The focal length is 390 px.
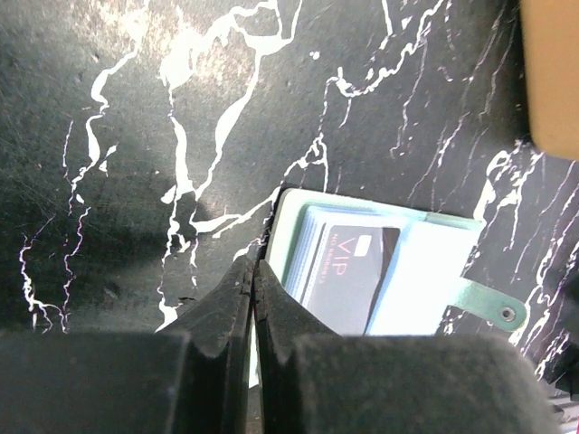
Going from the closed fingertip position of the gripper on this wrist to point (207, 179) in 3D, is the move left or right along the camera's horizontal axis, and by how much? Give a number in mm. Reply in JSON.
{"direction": "left", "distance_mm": 18}

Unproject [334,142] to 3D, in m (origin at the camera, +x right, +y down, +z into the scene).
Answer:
(0.020, -0.035, 0.184)

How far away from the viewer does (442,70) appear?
0.207 metres

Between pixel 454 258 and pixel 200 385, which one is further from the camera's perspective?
pixel 454 258

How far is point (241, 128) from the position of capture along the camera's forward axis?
0.155 meters

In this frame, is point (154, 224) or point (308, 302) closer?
point (154, 224)

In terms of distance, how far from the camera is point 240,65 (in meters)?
0.147

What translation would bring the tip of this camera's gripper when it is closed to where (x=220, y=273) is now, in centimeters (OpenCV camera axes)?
(-1.7, 0.6, 2.5)

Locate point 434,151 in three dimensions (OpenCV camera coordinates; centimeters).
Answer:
(8.0, -3.7, 22.5)

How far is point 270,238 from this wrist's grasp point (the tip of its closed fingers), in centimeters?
3.3

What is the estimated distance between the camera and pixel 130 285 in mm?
151

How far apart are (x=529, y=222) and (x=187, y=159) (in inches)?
11.09

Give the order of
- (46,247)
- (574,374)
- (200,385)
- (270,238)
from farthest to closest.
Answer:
(574,374)
(270,238)
(46,247)
(200,385)

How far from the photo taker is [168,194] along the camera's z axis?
0.148 m

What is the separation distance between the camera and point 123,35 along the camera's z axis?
4.80 inches

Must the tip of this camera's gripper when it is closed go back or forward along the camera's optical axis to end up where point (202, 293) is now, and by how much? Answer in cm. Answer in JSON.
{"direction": "forward", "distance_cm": 2.2}

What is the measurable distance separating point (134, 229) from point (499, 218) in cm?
25.3

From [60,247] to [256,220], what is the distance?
3.12 inches

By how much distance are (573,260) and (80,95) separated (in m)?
0.438

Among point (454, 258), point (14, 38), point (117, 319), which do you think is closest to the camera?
point (14, 38)

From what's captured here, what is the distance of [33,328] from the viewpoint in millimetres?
135

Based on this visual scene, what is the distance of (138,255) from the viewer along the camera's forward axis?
0.488 ft

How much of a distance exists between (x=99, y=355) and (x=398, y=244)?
0.654 ft

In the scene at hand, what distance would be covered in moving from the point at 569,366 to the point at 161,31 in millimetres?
581

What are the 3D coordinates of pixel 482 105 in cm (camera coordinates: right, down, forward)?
(11.1, -6.5, 23.5)

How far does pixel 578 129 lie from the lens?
23.4 cm
